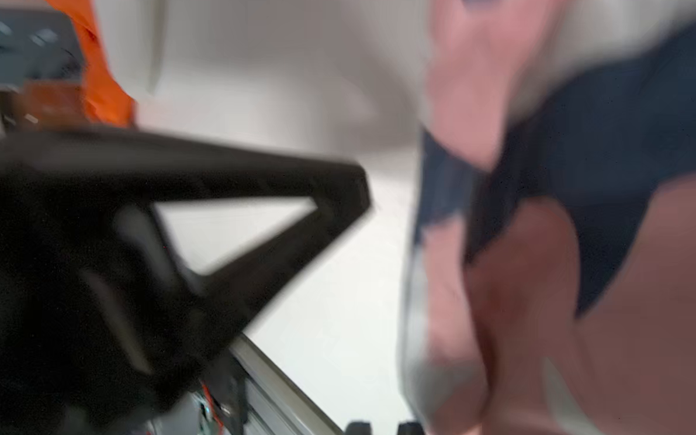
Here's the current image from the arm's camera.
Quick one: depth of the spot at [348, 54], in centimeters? 15.5cm
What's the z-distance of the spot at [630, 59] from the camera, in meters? 0.075m
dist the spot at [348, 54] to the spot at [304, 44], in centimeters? 3.2cm
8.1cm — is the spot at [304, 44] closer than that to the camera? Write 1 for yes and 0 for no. 0
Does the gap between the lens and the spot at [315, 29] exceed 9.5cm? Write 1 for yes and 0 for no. 1
